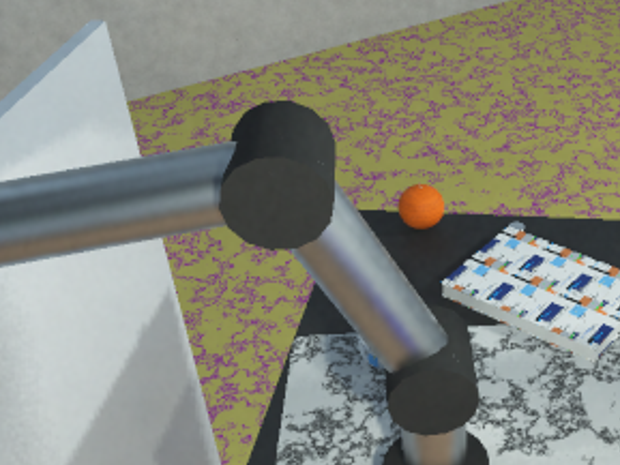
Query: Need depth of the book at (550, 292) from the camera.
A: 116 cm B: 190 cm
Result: A
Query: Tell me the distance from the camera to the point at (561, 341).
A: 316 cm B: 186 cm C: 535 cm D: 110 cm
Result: D
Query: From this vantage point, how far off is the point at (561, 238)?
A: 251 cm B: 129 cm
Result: B
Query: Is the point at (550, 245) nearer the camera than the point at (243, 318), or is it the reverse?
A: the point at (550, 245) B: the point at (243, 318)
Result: A
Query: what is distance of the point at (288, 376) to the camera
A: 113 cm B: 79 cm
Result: A
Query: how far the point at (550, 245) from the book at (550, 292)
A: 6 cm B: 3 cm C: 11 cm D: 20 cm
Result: C
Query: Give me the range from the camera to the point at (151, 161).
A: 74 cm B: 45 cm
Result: A
